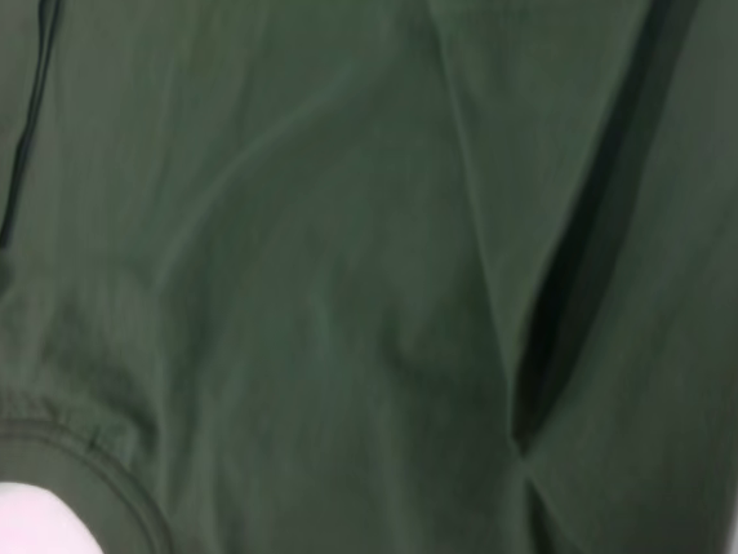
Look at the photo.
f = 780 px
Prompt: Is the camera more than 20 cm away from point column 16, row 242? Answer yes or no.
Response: Yes

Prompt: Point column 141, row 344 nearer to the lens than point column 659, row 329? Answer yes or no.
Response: No

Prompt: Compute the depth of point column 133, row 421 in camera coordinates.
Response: 31.3 cm

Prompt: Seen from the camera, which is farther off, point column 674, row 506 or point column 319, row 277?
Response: Point column 319, row 277

